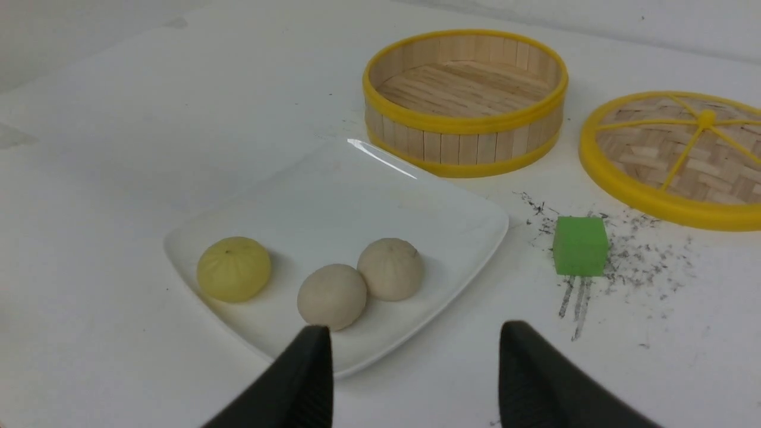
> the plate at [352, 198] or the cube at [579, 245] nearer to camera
Going with the cube.
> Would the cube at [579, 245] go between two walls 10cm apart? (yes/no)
Yes.
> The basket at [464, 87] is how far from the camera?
It's 64.2cm away.
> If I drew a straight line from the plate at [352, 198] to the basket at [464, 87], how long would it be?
21.6cm
